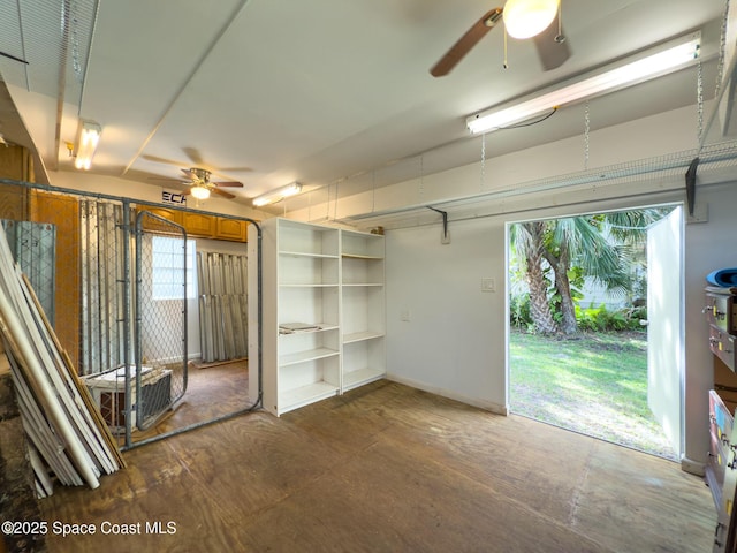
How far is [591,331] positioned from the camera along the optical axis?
19.8 feet

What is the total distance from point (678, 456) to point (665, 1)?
3009 millimetres

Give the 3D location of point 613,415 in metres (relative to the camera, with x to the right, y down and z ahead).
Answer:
(2.62, 1.48, 2.97)

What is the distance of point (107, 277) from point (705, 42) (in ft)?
18.6

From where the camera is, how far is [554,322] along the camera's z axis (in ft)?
19.6

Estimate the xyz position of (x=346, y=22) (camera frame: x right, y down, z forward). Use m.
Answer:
(-0.12, -1.35, 1.48)

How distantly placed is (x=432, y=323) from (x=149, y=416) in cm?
315

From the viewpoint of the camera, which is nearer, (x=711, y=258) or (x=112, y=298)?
(x=711, y=258)

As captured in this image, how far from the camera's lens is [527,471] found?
209 cm

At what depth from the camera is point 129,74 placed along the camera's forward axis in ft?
6.07

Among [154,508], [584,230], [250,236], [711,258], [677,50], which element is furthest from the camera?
[584,230]

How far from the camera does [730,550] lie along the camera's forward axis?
1.12m

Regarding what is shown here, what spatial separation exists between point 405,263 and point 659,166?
8.19 feet

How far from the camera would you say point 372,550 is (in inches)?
57.9

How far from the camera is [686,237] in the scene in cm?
211

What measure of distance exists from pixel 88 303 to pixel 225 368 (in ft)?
6.47

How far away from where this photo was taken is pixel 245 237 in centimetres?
516

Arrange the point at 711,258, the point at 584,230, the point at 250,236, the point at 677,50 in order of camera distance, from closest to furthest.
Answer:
the point at 677,50 → the point at 711,258 → the point at 250,236 → the point at 584,230

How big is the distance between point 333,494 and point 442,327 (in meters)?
2.15

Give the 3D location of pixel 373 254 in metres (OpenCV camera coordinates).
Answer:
(0.08, -0.34, 4.20)

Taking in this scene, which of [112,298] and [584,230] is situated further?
[584,230]

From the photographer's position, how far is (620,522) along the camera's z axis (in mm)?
1648

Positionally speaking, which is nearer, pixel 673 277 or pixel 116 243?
pixel 673 277
